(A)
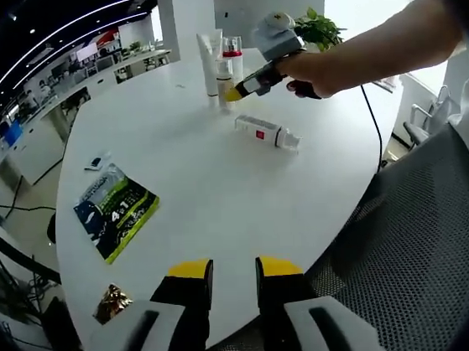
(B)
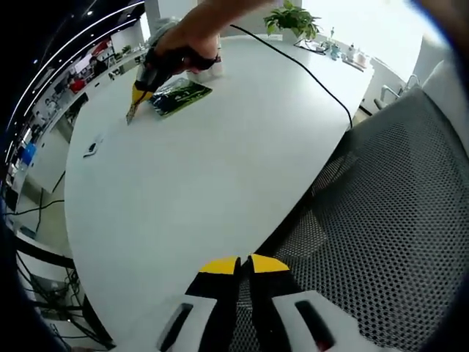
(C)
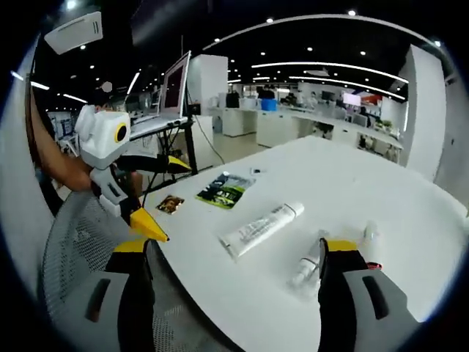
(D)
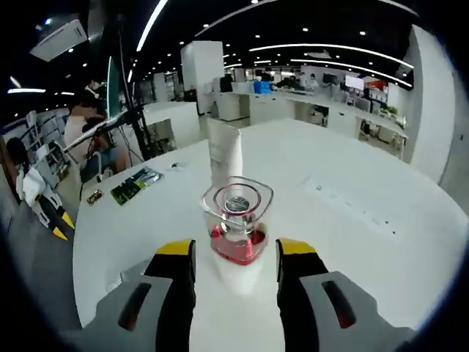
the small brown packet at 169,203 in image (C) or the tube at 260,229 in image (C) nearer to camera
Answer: The tube.
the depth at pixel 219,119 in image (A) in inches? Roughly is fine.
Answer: About 14 inches.
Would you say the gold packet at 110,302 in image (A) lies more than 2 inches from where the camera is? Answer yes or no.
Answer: Yes.
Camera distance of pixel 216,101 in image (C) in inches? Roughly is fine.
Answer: About 161 inches.
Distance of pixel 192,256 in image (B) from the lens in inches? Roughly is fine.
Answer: About 5 inches.
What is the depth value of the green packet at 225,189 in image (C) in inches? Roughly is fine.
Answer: About 17 inches.
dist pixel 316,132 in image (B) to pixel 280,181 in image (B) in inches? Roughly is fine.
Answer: About 4 inches.
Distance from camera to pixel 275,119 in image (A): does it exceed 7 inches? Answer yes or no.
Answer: Yes.
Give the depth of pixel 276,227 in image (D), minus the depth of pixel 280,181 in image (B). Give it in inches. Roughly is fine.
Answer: 3 inches.
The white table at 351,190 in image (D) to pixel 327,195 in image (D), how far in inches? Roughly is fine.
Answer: About 3 inches.
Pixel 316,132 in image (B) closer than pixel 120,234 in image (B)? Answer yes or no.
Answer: No.
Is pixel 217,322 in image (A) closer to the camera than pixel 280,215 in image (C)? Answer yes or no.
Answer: Yes.
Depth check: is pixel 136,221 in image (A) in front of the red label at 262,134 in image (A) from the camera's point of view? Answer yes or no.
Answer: Yes.
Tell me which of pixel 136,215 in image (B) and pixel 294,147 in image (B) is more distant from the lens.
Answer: Pixel 294,147 in image (B).
